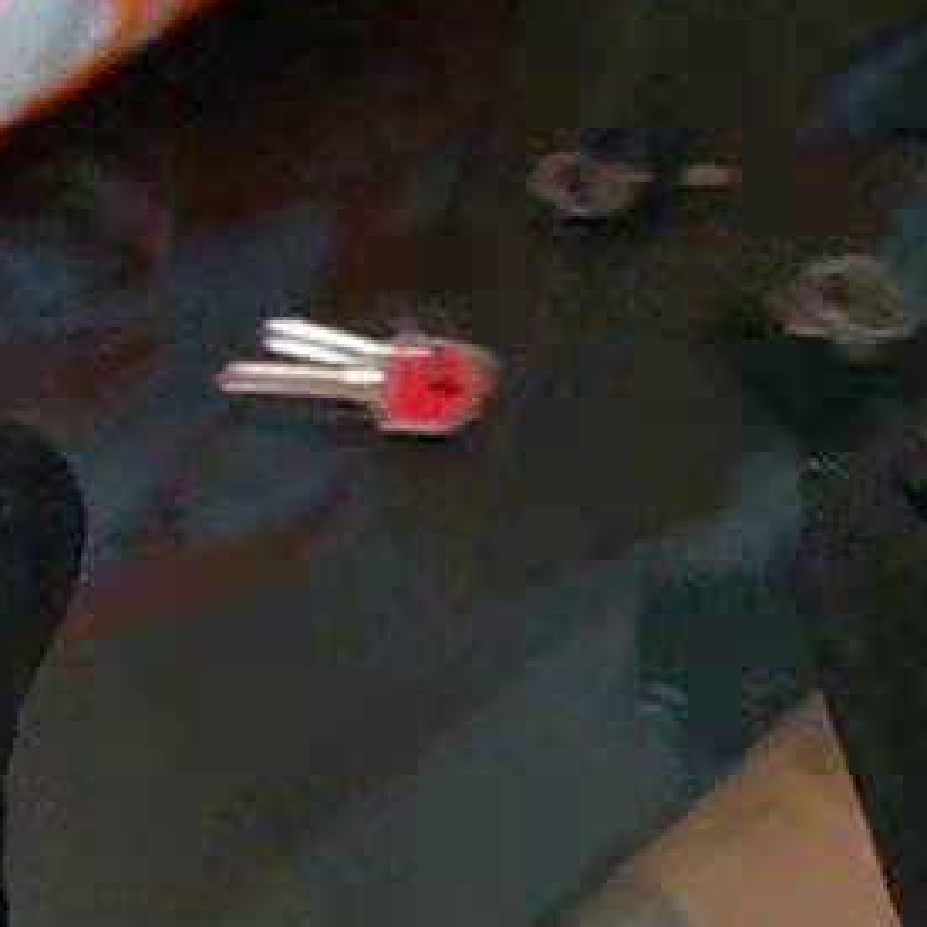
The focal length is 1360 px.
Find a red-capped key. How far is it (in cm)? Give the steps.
Position in the image: (419, 382)
Endpoints: (236, 363), (486, 395)
Span in pixels = sqrt((486 - 236)**2 + (395 - 363)**2) = 252 px
Physical span ~ 5.4 cm
Distance from the camera = focal length * physical span / span in pixels = 1360 * 5.4 / 252 = 29.1 cm
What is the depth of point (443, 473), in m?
0.288
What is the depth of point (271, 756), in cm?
25.6
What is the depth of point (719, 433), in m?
0.299
